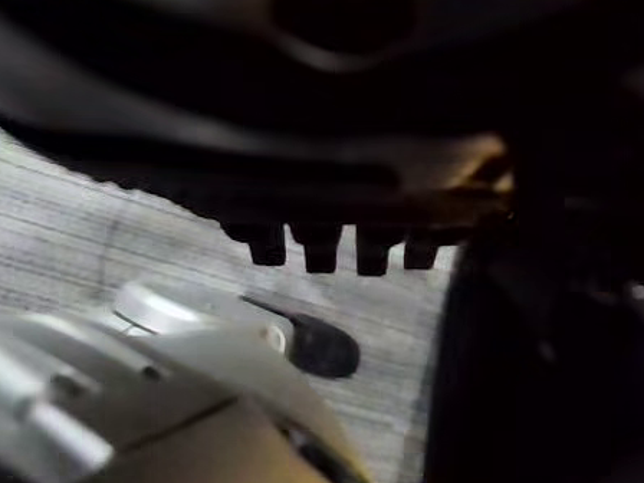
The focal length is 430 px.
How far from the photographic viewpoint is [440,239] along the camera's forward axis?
102mm

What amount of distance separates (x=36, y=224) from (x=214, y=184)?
57.9 centimetres

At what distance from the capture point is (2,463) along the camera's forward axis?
0.046 metres

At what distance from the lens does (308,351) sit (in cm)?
57.2

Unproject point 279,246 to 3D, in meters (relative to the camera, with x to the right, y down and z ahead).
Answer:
(-0.012, 0.002, 0.130)

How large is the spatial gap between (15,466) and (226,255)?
21.26 inches

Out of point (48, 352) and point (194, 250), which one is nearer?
point (48, 352)

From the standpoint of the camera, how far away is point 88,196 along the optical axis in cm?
55.8

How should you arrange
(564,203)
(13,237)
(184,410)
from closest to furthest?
1. (564,203)
2. (184,410)
3. (13,237)

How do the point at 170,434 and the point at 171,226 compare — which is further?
the point at 171,226

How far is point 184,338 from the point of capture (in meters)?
0.135

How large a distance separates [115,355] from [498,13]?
3.00 inches

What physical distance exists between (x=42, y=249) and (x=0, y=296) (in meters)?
0.071

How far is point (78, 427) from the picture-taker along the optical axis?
0.055 metres

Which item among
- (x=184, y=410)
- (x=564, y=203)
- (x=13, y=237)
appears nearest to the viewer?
(x=564, y=203)

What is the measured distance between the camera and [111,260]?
0.555 m

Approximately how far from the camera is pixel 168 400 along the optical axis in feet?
0.231

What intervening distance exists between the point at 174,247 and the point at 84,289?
0.380 ft

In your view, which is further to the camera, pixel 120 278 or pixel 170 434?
pixel 120 278

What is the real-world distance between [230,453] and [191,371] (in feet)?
0.088

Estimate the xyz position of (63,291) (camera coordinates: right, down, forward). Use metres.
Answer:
(-0.309, 0.062, 0.543)

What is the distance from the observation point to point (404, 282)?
2.037 feet

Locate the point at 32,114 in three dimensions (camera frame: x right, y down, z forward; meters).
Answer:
(-0.033, -0.014, 0.055)
